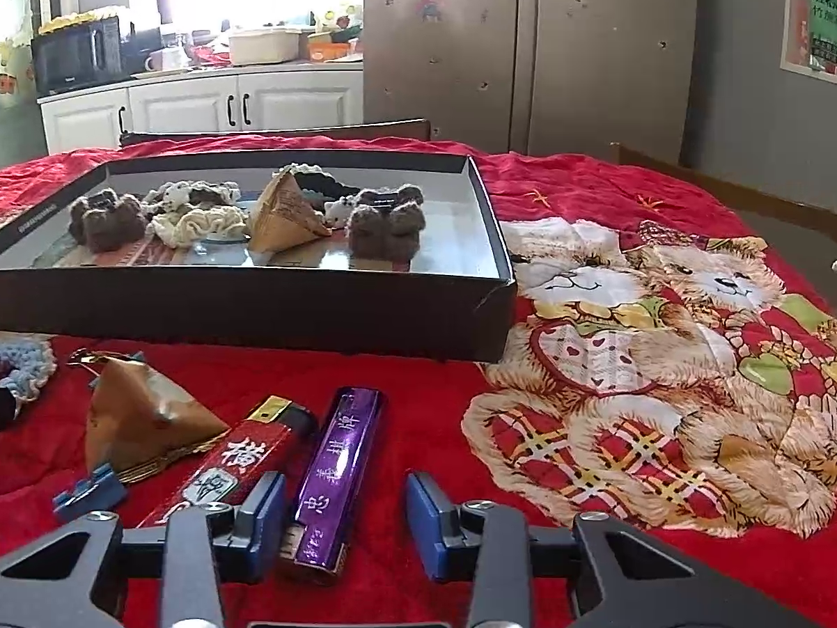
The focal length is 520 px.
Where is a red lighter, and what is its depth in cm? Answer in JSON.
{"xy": [220, 468], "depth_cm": 16.9}
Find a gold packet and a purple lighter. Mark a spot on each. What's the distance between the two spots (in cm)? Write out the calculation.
Gold packet: pixel (280, 214), depth ~ 30.0 cm
Purple lighter: pixel (344, 454), depth ~ 17.4 cm
Offset in the image plane ~ 12.4 cm
Depth offset = 30.0 - 17.4 = 12.6 cm
Straight-line distance = sqrt(offset in the image plane**2 + depth offset**2) = sqrt(12.4**2 + 12.6**2) = 17.7 cm
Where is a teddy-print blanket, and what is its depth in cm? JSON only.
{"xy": [666, 365], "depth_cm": 22.3}
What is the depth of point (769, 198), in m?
0.582
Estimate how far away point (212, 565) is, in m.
0.072
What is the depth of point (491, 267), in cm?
26.2
